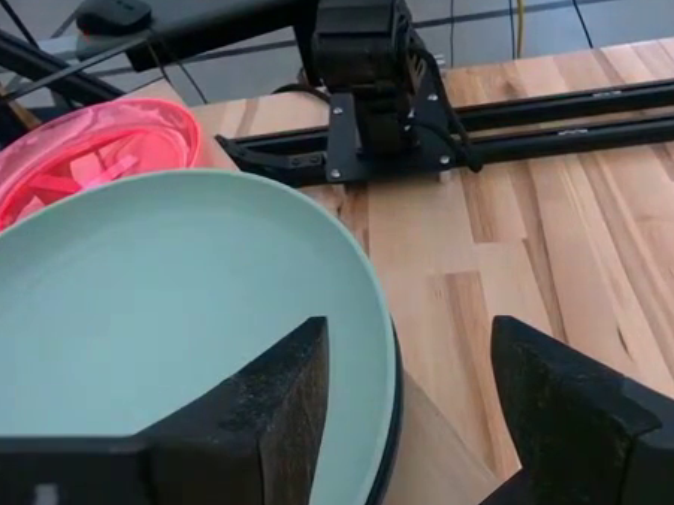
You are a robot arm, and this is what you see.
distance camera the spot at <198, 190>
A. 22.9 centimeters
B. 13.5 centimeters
A. 22.9 centimeters

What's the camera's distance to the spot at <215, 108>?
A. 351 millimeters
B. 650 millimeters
B. 650 millimeters

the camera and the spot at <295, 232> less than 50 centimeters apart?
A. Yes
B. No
A. Yes

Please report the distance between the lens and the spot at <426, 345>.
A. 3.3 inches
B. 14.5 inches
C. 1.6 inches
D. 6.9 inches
B. 14.5 inches

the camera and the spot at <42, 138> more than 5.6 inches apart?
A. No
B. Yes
B. Yes

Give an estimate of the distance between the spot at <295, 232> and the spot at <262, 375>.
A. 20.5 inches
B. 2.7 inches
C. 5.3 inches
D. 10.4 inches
C. 5.3 inches

